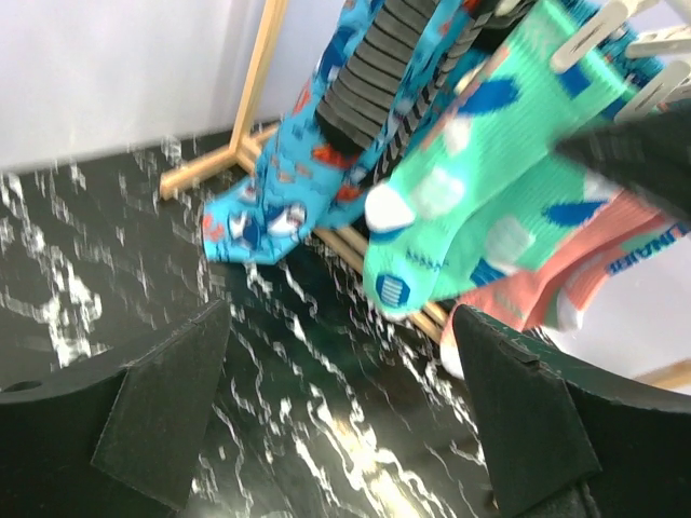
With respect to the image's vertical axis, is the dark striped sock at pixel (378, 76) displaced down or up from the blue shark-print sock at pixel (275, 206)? Up
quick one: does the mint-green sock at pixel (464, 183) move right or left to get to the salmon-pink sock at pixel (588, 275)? Right
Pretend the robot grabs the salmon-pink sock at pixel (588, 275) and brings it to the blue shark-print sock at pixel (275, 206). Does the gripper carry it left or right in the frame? Left
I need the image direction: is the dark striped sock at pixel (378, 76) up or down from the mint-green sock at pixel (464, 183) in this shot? Up
